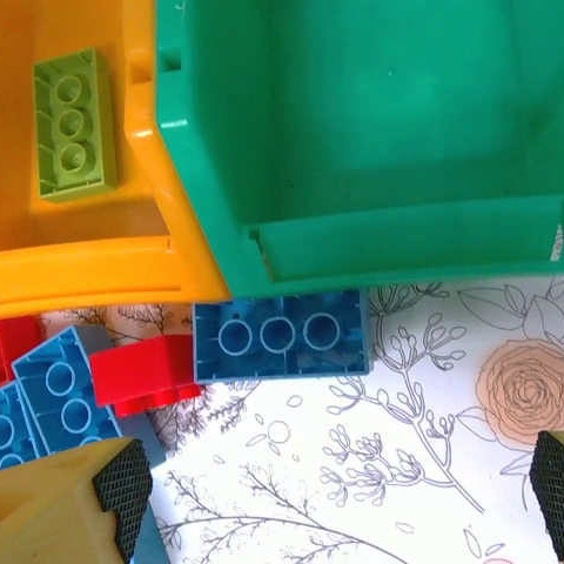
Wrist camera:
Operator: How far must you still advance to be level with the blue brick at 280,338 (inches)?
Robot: 2.8in
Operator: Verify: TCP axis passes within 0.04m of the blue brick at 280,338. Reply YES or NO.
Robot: YES
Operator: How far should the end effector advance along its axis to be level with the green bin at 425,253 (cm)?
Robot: 6.3cm
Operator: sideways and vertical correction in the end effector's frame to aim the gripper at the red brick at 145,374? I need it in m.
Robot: left by 0.068m, then down by 0.026m
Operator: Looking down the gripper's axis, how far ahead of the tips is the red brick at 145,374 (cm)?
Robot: 6.3cm
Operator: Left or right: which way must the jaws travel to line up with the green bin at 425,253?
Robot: right
